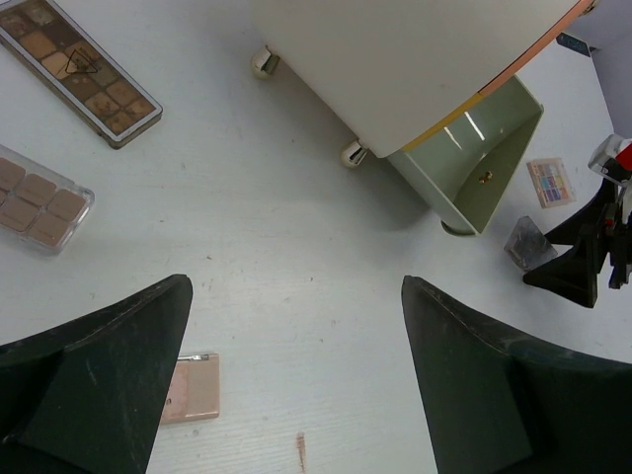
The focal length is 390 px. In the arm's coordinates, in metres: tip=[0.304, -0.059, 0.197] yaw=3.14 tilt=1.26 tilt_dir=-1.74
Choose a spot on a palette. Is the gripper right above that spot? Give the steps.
Palette: at (38, 32)
Spot straight below the gripper: (197, 330)
Error right in the picture ≈ -0.145 m
Error up in the picture ≈ 0.216 m
Picture right, in the arm's axes = (cos(yaw), sin(yaw)) = (cos(3.14), sin(3.14)) = (-1.000, 0.002)
Picture up, in the arm's axes = (-sin(yaw), cos(yaw)) = (-0.002, -1.000)
Move = error right × picture right + error up × picture up = -0.145 × (-1.000, 0.002) + 0.216 × (-0.002, -1.000) = (0.145, -0.216) m
Goal = tip + move = (0.304, -0.059) + (0.145, -0.216) = (0.449, -0.275) m
Distance to move = √(0.145² + (-0.216)²) = 0.260 m
Lined up (within 0.02 m)? 0.260 ≥ 0.02, so no
